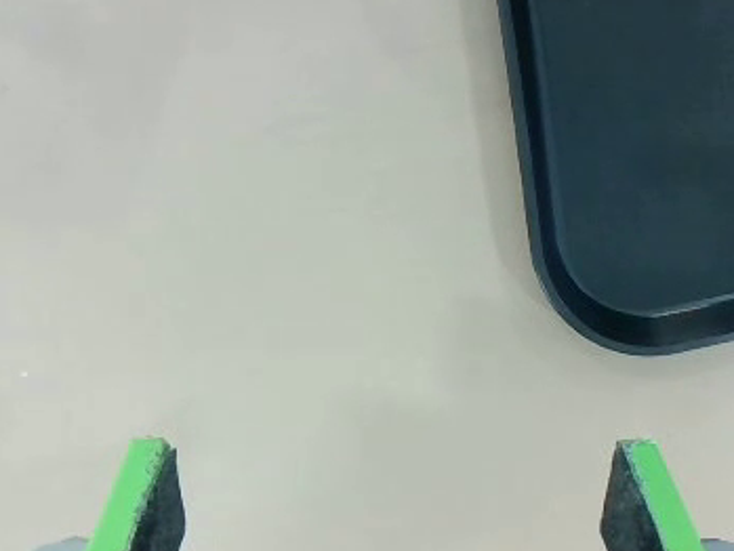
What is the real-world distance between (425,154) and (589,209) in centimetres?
7.2

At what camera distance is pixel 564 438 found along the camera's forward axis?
34.0 cm

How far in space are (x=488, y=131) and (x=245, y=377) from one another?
0.148m

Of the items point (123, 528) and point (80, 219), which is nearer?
point (123, 528)

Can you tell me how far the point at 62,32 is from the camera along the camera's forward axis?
28.4 centimetres

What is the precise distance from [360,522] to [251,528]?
53 millimetres

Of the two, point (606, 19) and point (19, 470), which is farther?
point (19, 470)

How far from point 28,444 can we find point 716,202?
13.26 inches

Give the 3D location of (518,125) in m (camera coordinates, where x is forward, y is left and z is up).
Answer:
(0.288, -0.059, 0.059)

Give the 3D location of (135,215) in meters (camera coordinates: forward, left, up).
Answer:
(0.307, 0.097, 0.025)

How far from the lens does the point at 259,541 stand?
354 mm

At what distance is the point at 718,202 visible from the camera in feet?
1.002

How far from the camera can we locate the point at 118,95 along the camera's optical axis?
0.959 ft

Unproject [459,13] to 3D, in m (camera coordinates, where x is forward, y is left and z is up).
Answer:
(0.285, -0.036, 0.103)

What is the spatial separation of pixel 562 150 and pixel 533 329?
7.9cm

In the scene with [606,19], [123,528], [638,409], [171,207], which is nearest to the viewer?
[123,528]

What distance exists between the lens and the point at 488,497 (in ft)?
1.144

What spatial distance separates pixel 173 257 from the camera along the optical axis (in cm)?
31.2

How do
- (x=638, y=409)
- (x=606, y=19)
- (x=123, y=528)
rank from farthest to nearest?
(x=638, y=409)
(x=606, y=19)
(x=123, y=528)

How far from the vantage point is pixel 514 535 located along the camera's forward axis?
355mm

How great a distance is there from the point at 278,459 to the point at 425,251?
11.8 cm

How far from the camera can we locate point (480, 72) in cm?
29.2

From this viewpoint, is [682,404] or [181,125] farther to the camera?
[682,404]
